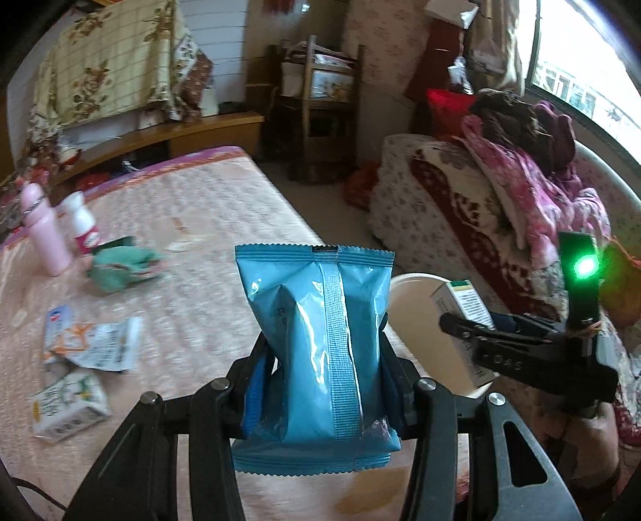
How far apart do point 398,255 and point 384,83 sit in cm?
114.0

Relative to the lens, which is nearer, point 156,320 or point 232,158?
point 156,320

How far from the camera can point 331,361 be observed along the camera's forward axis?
89 mm

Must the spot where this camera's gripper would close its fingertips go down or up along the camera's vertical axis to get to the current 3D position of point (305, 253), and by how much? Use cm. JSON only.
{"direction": "up", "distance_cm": 4.4}

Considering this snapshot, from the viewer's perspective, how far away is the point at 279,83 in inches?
48.09

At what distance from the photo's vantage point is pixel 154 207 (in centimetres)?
38.3

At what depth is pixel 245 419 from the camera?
0.217 feet

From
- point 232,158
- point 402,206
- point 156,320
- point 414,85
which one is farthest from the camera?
point 414,85

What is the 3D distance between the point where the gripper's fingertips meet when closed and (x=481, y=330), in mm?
125

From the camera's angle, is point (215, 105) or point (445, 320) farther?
point (215, 105)

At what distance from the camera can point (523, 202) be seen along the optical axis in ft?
1.529

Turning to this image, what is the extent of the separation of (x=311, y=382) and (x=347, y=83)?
1.557 meters

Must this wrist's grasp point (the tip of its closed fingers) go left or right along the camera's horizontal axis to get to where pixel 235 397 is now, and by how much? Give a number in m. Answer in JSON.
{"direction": "left", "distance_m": 0.028}

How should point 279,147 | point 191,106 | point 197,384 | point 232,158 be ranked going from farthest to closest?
1. point 279,147
2. point 191,106
3. point 232,158
4. point 197,384

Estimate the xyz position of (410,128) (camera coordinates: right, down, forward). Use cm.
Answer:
(59.7, -96.5, 133.2)

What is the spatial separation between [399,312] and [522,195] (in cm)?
47.7

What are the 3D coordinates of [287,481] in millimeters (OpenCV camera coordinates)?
(-27, 170, 147)

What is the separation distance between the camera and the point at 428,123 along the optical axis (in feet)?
3.871

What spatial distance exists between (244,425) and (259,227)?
33.4 centimetres

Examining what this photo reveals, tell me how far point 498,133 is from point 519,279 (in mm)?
429

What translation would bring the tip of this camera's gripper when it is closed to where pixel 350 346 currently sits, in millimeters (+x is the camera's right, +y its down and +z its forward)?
(12, -6, -37)

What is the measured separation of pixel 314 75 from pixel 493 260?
1228 mm

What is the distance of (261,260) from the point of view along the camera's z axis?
4.16 inches

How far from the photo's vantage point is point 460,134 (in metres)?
0.660

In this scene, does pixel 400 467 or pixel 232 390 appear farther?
pixel 400 467

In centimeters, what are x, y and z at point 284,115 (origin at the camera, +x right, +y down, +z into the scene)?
(-21.9, -97.1, 126.1)

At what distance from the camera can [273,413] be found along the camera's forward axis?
0.281 feet
